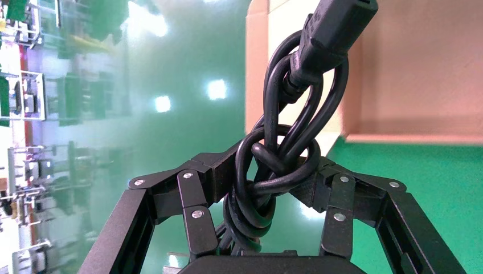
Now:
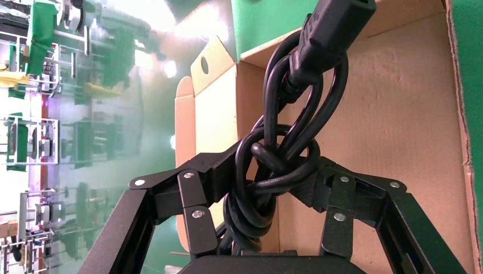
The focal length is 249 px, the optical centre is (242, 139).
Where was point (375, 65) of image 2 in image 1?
out of view
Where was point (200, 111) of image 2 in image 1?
[281, 22]
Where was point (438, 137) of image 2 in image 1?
out of view
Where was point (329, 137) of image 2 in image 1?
[416, 27]
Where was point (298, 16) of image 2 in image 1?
out of view
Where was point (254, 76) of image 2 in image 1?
out of view
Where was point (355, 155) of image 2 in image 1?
[438, 37]
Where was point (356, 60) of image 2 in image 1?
out of view
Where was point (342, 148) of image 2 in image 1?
[427, 34]
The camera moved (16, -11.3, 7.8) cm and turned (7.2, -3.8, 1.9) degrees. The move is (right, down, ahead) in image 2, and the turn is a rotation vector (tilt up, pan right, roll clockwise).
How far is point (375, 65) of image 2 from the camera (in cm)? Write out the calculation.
Match in image 1: out of view, so can't triangulate
Depth by eye ≈ 21.6 cm
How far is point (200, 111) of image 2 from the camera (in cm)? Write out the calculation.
Match in image 1: (281, 22)
Lens distortion: small
With the camera's turn undone = (281, 22) rotated by (-7.2, 3.8, -1.9) degrees = (293, 56)
Parallax in x = 293 − 200 = 93 px
Pixels from centre = 293 − 242 = 51 px
Depth = (focal length × move right − pixels from centre × move ahead) ÷ parallax = (249 × 16 − 51 × 7.8) ÷ 93 = (3984 − 397.8) ÷ 93 = 3586.2 ÷ 93 = 38.6 cm
